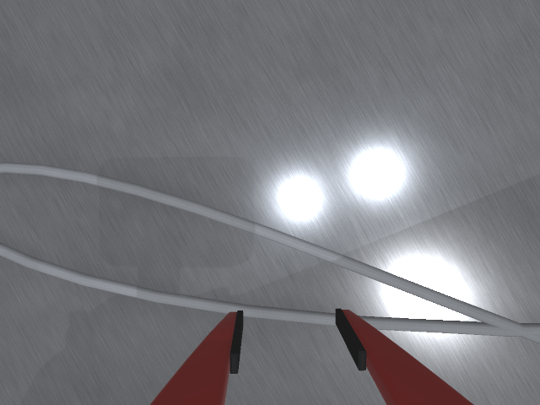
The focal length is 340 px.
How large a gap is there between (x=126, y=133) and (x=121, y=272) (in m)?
0.073

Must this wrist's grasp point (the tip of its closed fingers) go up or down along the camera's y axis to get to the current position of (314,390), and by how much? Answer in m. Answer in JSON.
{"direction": "down", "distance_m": 0.053}

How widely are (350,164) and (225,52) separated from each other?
83 mm

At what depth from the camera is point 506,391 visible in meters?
0.160

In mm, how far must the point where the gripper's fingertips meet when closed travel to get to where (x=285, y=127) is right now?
89

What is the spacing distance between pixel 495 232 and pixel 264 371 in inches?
5.17

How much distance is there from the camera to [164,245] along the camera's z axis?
174 mm

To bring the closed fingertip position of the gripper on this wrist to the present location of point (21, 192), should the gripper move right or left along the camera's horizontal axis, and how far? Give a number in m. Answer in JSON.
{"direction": "left", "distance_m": 0.141}

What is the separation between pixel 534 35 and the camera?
15.2cm

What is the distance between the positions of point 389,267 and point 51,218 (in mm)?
178

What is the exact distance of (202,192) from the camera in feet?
0.559

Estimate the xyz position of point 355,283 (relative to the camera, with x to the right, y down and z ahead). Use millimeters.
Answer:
(42, 40, 165)

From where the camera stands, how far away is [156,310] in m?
0.176

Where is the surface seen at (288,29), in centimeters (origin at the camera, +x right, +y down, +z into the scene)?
(0.9, -8.4, 16.3)

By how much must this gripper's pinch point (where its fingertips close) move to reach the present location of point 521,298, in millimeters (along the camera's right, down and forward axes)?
(111, 3, 35)

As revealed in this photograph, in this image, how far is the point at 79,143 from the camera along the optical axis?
0.578ft

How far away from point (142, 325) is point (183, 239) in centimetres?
5.2

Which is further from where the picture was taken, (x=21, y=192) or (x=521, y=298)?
(x=21, y=192)

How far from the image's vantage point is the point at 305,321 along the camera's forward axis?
163 millimetres

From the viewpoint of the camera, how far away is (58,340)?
182 millimetres

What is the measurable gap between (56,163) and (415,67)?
18.8 cm

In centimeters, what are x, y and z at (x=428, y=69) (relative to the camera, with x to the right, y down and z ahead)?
(7.4, -6.2, 15.7)

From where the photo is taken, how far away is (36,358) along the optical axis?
18.4 cm
